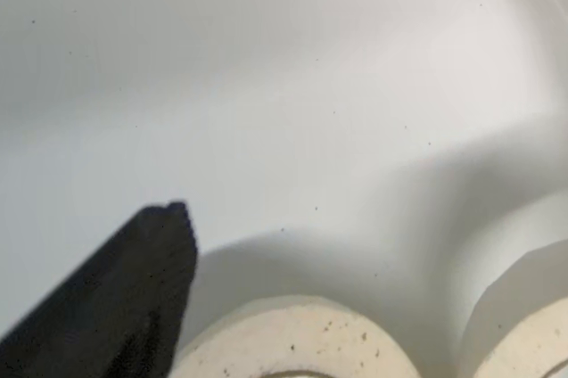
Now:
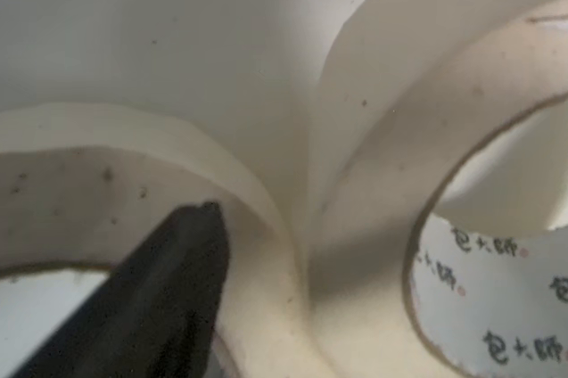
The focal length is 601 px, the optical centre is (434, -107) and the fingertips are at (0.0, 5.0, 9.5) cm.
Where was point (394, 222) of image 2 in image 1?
out of view
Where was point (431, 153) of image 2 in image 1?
[529, 364]
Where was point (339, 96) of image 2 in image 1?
[483, 322]
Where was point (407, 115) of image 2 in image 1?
[520, 337]
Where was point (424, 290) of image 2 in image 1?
out of view
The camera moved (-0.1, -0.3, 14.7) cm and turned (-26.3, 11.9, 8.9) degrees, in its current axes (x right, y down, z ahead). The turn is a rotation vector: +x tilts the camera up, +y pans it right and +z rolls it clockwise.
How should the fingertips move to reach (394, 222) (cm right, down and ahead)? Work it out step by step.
In image 1: out of view, so can't triangulate
Depth: about 10.4 cm
Right of the camera: about -0.7 cm
Down from the camera: about 5.3 cm
Offset = (right, down, depth) - fingertips = (-0.7, 5.3, 10.4) - (0.0, 5.0, 9.5) = (-0.7, 0.3, 0.9) cm
Would the fingertips close on that exact spot? maybe
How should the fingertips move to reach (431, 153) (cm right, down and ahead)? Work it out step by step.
In image 1: (529, 364)
Lens distortion: small, but non-square pixels can throw off triangulation
Depth: about 10.0 cm
Right of the camera: about -0.1 cm
Down from the camera: about 4.1 cm
Offset = (right, down, depth) - fingertips = (-0.1, 4.1, 10.0) - (0.0, 5.0, 9.5) = (-0.1, -0.9, 0.5) cm
Would the fingertips close on that exact spot? maybe
